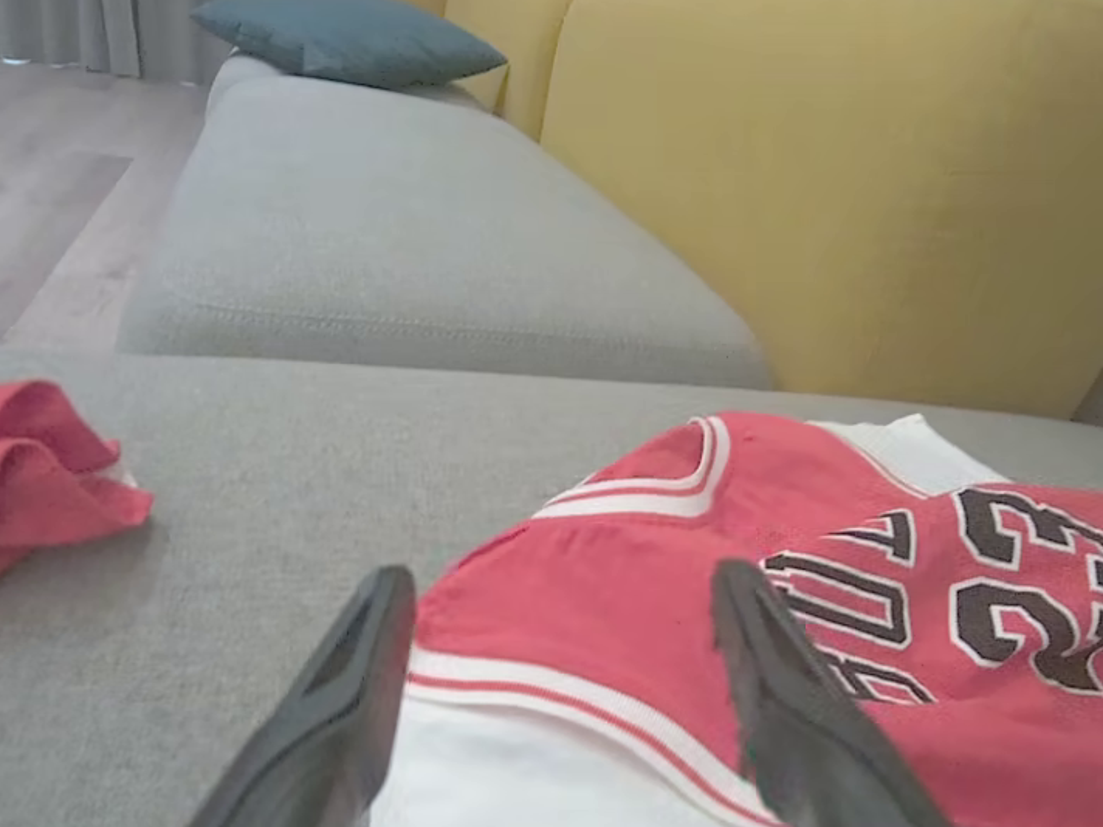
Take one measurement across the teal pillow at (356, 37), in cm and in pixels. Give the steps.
Physical size ≈ 65.7 cm
Edges: (194, 10), (506, 62)
Size in pixels = √((506 − 194)² + (62 − 10)²) = 316 px
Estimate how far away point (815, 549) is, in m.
0.276
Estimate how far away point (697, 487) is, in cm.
30.8
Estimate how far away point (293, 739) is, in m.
0.076
